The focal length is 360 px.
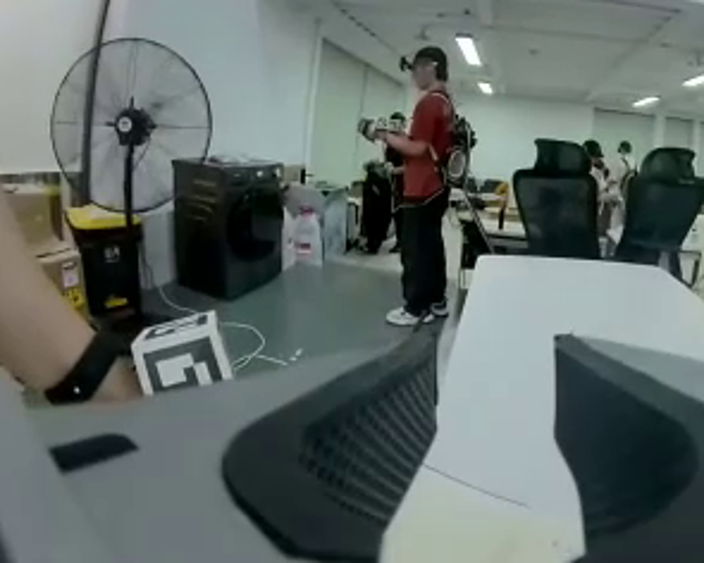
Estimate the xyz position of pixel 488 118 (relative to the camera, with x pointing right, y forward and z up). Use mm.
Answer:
(1892, 4580, 2349)

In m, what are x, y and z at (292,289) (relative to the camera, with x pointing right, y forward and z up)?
(-0.443, 2.884, -0.066)

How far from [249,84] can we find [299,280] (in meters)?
1.82

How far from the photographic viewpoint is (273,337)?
223.8cm

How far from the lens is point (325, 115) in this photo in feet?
15.21

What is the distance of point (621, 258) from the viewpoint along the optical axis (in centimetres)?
134.5

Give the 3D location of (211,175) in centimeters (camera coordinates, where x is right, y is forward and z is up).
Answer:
(-91.4, 230.4, 61.3)

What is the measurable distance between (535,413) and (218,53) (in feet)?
10.76

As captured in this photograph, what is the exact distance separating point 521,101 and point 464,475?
5237mm

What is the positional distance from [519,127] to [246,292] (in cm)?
415.7

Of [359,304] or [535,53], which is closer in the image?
[359,304]

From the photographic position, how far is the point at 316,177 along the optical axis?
4.86 metres

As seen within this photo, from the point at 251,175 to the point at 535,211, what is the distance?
187.6cm

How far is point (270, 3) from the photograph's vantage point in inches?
116.27

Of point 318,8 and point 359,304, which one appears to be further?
point 318,8

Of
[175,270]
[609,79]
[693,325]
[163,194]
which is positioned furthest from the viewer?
[609,79]

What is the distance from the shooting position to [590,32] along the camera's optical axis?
2674 millimetres

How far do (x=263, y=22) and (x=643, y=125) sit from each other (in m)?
5.12

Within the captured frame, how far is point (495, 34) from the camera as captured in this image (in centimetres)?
335.7

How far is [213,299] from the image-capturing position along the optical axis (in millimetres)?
2601

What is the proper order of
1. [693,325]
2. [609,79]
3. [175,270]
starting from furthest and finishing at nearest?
[609,79], [175,270], [693,325]

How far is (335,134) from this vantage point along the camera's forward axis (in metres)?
5.06

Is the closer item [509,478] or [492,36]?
[509,478]
